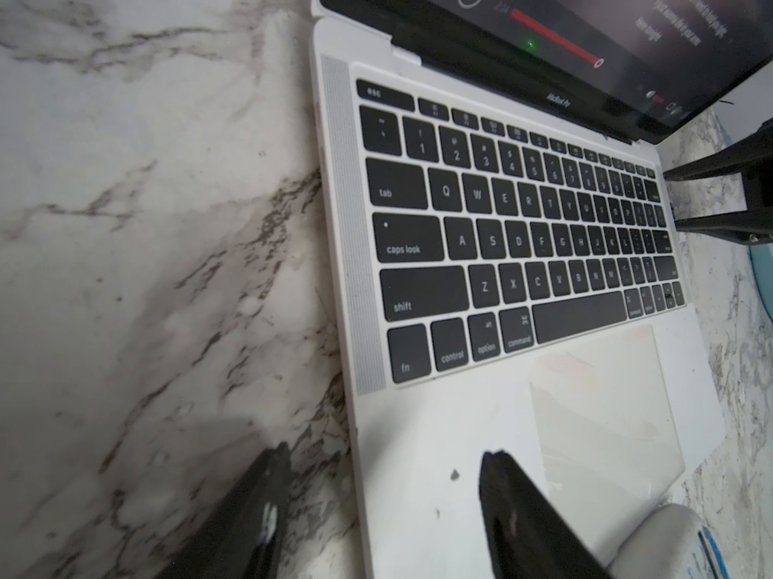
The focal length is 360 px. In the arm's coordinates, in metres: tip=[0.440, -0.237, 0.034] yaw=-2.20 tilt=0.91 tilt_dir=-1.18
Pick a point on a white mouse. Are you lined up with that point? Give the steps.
White mouse: at (665, 536)
Going straight down, the gripper lands at: (353, 456)
Error right in the picture ≈ 0.159 m
Error up in the picture ≈ -0.048 m
Picture right, in the arm's axes = (cos(yaw), sin(yaw)) = (cos(-2.20), sin(-2.20)) = (-0.589, -0.808)
Picture up, in the arm's axes = (-sin(yaw), cos(yaw)) = (0.808, -0.589)
Move = error right × picture right + error up × picture up = 0.159 × (-0.589, -0.808) + (-0.048) × (0.808, -0.589) = (-0.132, -0.100) m
Target = tip + move = (0.440, -0.237) + (-0.132, -0.100) = (0.308, -0.337) m
Distance to move = √((-0.132)² + (-0.100)²) = 0.166 m
Lined up (within 0.02 m)? 0.166 ≥ 0.02, so no
